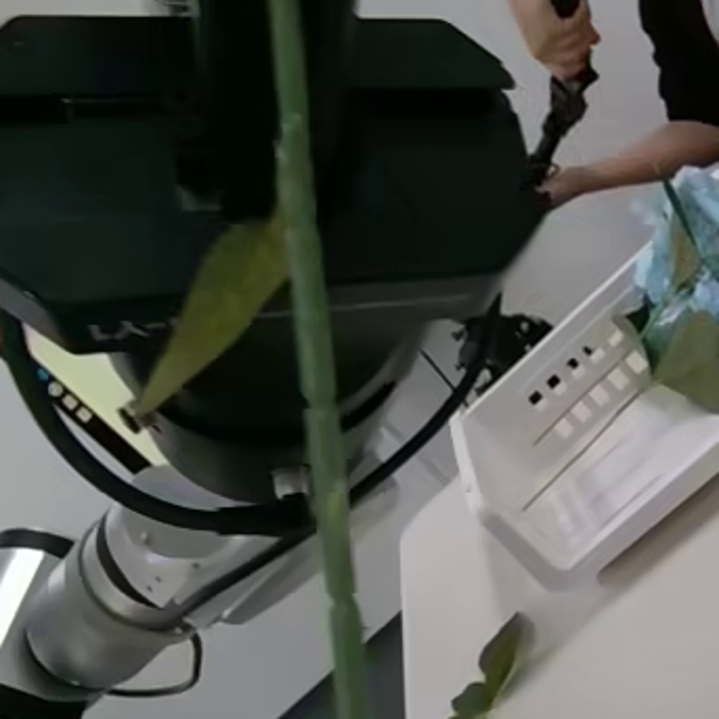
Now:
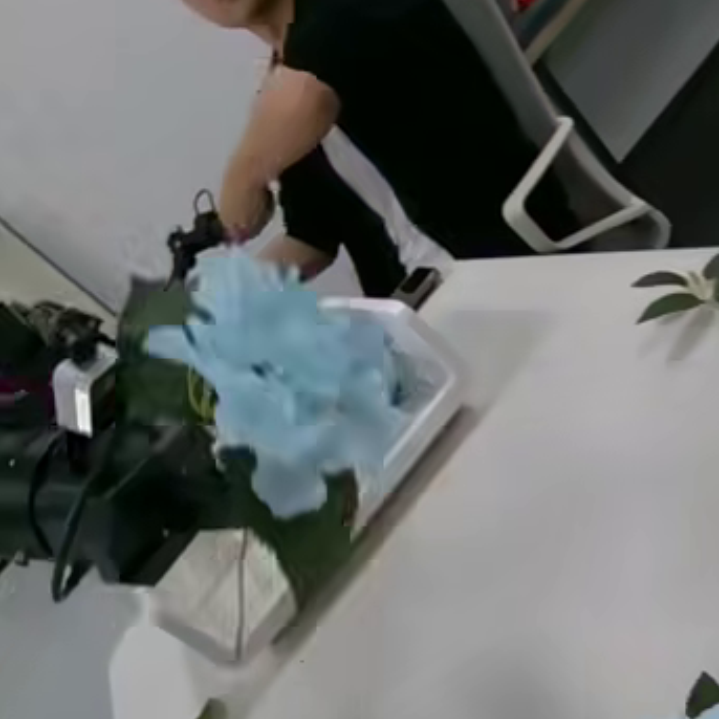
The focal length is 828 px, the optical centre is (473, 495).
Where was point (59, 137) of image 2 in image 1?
out of view
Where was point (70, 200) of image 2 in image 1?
hidden
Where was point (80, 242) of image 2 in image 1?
hidden
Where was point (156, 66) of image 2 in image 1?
out of view
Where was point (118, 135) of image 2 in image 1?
out of view
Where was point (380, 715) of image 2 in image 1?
out of view
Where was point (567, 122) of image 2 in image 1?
out of view
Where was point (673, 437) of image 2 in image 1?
out of view
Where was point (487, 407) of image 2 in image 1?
out of view
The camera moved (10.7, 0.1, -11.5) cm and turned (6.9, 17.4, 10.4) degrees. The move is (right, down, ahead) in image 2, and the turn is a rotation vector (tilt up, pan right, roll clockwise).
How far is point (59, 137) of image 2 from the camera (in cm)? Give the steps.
Same point in image 1: out of view, so can't triangulate
Estimated depth ≈ 202.8 cm
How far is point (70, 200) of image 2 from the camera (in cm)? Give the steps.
Same point in image 1: hidden, so can't triangulate
Estimated depth ≈ 207.1 cm
